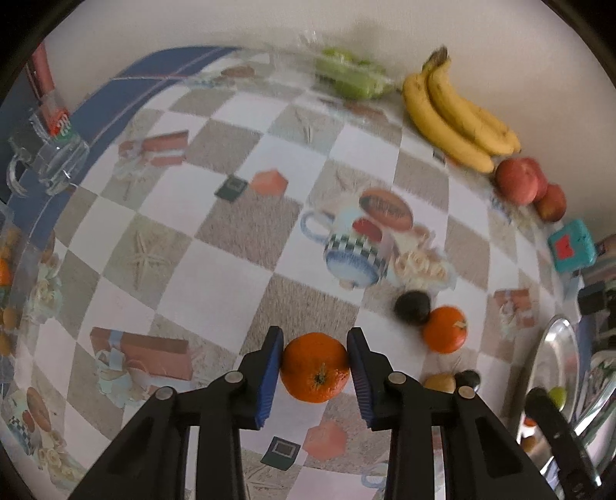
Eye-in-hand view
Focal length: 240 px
**Question:** Given 20 cm, is the point at 288,81 nearer the camera than that?
a) Yes b) No
**Answer:** b

**Question:** Can you tell how far the point at 139,332 is from the camera?
a) 13.0 cm b) 24.2 cm c) 45.3 cm
**Answer:** a

**Question:** For this photo, is the point at 476,194 or the point at 233,192 closer to the camera?
a) the point at 476,194 b) the point at 233,192
**Answer:** b

**Question:** In the actual world, the point at 476,194 is how far from the point at 139,332?
a) 61.4 cm b) 36.9 cm
**Answer:** b

**Question:** In this photo, does the point at 168,94 lie less than 12 cm from the point the shot was taken from?
a) No b) Yes
**Answer:** a

**Question:** How far away from the viewer does the point at 263,126 sit?
a) 11.9 cm b) 20.1 cm c) 33.9 cm d) 57.3 cm
**Answer:** b

